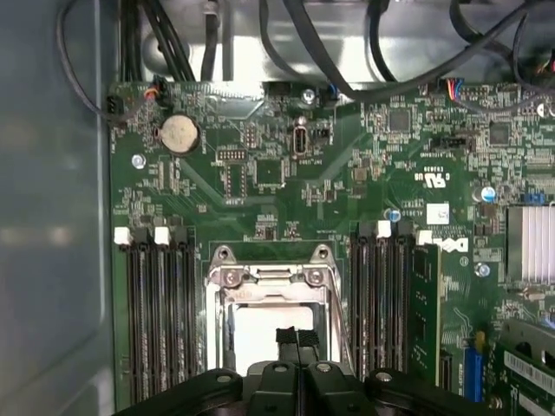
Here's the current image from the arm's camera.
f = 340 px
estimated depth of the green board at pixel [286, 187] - 19.6 centimetres
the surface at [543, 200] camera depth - 19.9 centimetres
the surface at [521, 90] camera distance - 19.8 centimetres
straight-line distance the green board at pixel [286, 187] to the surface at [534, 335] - 14.1 centimetres
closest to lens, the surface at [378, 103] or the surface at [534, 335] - The surface at [534, 335]
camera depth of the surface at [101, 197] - 18.7 centimetres
